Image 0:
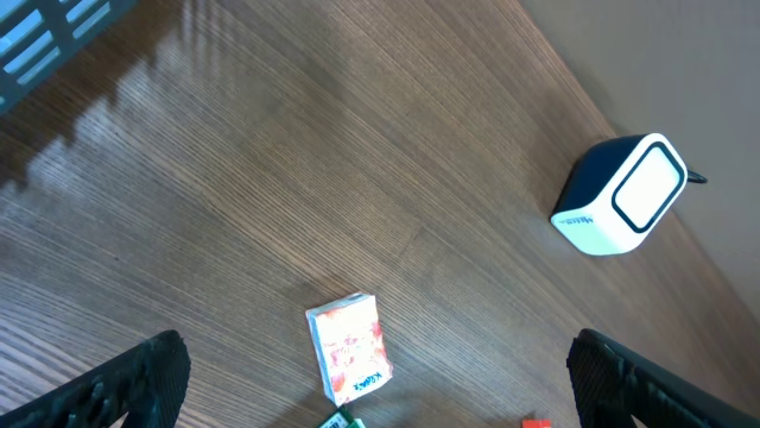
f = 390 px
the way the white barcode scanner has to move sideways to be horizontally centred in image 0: left.
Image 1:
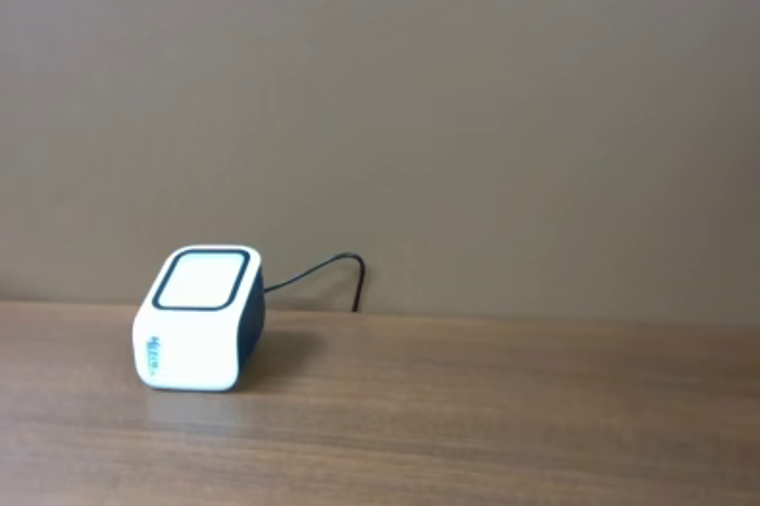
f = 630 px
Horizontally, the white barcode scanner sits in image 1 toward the left.
